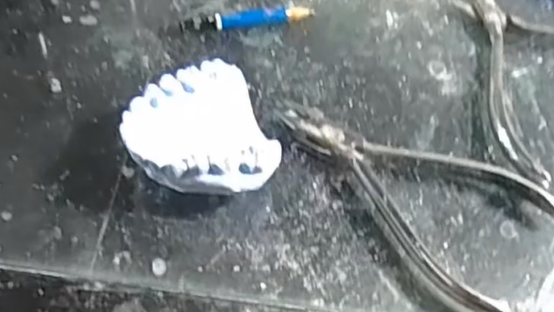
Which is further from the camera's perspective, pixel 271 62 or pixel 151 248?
pixel 271 62

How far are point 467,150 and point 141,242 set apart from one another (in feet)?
0.49

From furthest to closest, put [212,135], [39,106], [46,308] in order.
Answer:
[39,106]
[212,135]
[46,308]

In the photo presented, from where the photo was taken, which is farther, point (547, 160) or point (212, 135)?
point (547, 160)

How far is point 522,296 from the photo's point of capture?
9.31 inches

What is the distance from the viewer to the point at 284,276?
23.5 cm

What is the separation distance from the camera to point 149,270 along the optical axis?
0.23 meters

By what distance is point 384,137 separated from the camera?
0.28 metres

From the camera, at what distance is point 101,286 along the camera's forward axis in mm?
225

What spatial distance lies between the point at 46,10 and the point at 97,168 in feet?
0.33

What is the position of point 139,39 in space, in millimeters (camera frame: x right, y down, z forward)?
(-67, -57, 295)

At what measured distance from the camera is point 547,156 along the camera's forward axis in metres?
0.28

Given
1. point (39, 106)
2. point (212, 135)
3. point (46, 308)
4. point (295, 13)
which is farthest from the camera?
point (295, 13)

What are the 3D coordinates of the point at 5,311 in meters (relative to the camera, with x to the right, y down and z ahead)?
(-0.097, 0.056, 0.216)

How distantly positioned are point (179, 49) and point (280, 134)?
6.9 cm

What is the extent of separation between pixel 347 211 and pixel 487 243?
5.9cm

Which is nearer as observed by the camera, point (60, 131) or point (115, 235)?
point (115, 235)

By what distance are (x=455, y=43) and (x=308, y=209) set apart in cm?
12.8

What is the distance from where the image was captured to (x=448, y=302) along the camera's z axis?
0.761 feet

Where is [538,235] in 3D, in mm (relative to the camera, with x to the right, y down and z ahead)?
(109, 33, 253)

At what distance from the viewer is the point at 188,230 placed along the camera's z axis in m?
0.24

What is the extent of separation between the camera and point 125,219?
239mm
